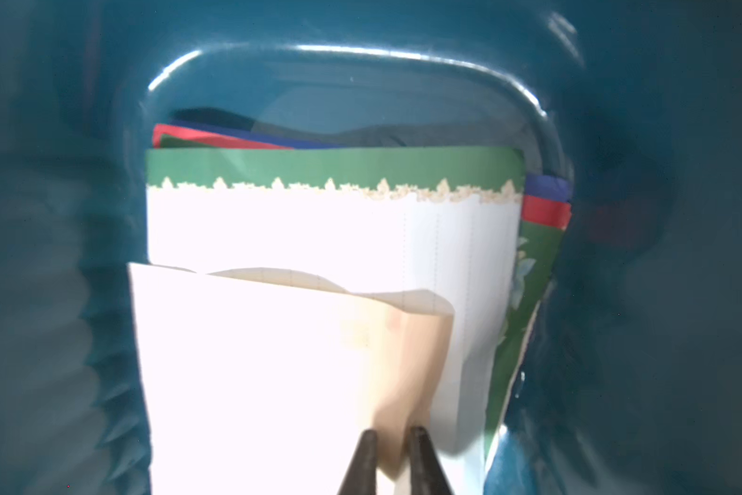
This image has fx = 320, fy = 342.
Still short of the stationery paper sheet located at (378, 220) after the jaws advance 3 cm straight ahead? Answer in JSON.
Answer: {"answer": false}
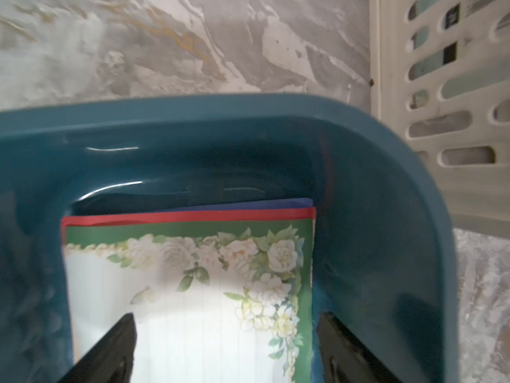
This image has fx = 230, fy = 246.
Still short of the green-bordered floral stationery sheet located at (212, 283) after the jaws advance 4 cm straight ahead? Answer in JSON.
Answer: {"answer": false}
